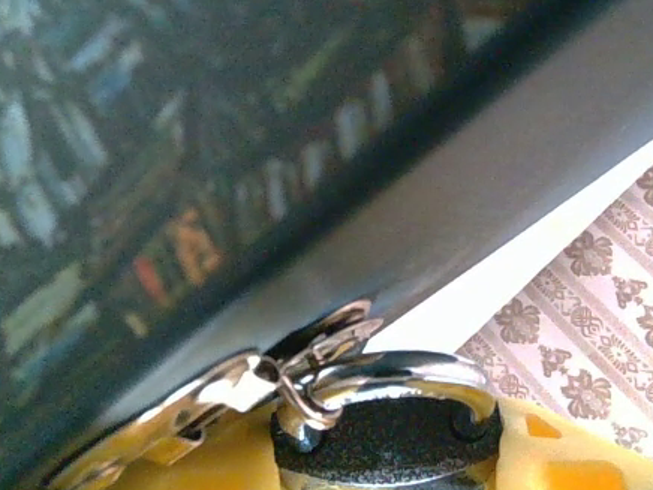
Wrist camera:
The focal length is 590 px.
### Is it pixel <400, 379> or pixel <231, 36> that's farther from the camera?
pixel <400, 379>

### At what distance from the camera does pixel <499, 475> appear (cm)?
6.8

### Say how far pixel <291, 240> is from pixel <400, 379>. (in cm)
3.0

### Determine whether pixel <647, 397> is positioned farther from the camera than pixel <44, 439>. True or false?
True.

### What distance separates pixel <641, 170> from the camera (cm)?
72.2

